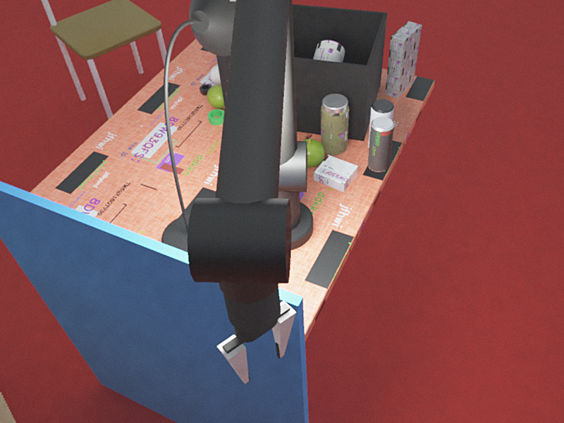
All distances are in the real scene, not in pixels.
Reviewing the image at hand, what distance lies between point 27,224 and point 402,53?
100.0cm

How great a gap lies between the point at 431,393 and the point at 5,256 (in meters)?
1.822

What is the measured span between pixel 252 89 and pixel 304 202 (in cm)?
61.0

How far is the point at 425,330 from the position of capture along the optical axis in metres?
1.992

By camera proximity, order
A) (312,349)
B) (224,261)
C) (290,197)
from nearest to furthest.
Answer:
1. (224,261)
2. (290,197)
3. (312,349)

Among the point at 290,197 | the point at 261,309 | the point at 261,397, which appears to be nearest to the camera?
the point at 261,309

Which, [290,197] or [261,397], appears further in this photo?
[261,397]

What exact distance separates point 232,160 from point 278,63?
0.159 meters

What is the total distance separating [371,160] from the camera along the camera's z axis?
1.303m

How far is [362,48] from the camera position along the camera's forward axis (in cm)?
149.2

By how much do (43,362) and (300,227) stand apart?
1333 mm

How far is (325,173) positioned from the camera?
129.1cm

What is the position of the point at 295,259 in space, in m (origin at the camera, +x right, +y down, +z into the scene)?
(0.029, 0.102, 1.160)

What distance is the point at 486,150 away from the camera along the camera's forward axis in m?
2.626

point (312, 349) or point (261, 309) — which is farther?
point (312, 349)

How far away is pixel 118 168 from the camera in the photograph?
4.540 feet

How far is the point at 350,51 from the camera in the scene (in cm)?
151.0

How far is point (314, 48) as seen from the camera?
5.039 feet

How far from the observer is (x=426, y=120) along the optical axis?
2804mm

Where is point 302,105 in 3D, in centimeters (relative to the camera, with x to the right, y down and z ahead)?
(5.1, -27.0, 137.6)

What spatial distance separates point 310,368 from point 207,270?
1.409 metres

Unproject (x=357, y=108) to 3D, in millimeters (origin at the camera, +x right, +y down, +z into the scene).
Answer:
(185, -254, 1334)
